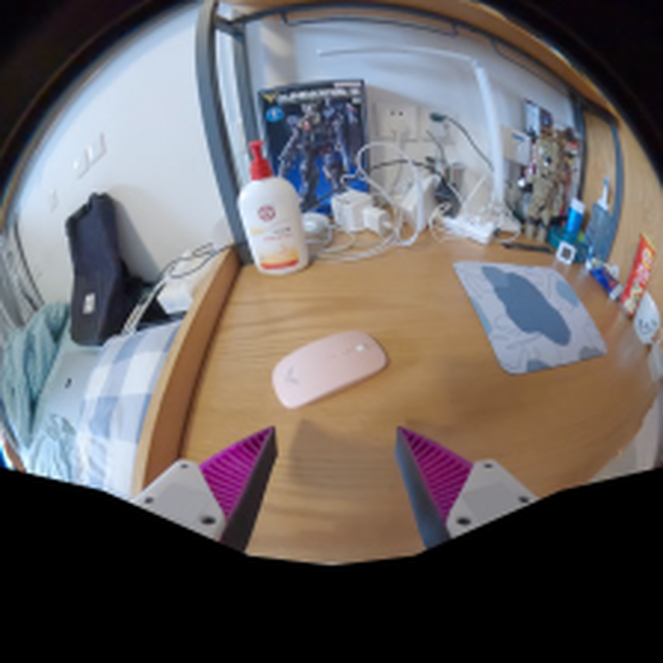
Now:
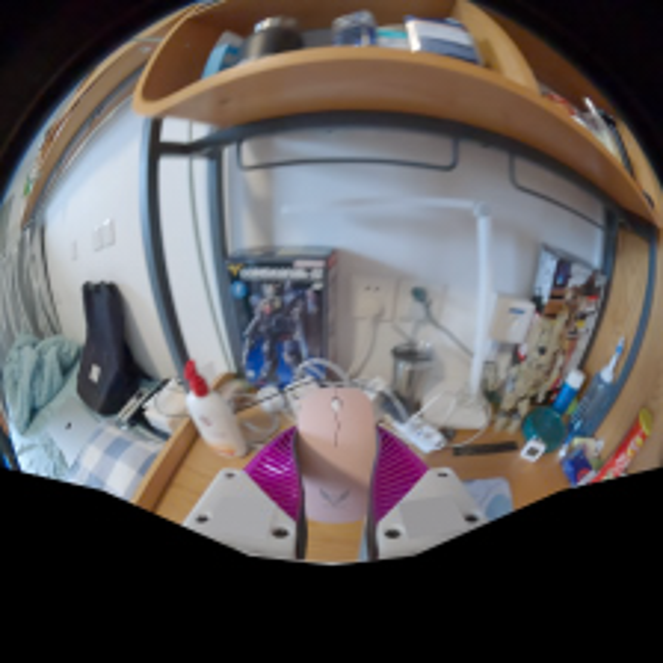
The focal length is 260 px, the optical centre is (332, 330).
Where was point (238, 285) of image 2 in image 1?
[274, 110]
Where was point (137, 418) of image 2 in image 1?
[147, 318]
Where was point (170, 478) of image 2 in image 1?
[215, 324]
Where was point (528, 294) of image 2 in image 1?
[523, 130]
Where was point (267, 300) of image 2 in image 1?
[306, 117]
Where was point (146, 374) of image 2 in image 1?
[146, 282]
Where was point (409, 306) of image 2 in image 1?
[431, 127]
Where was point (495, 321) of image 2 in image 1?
[504, 143]
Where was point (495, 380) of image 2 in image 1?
[513, 200]
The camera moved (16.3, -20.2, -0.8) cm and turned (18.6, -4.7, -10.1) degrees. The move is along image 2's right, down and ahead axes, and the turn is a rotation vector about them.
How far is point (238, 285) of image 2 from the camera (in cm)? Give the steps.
Same point in image 1: (274, 110)
Lens distortion: too large to triangulate
Depth: about 45.7 cm
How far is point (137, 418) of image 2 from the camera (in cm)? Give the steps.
Same point in image 1: (147, 318)
Lens distortion: too large to triangulate
Depth: about 60.0 cm
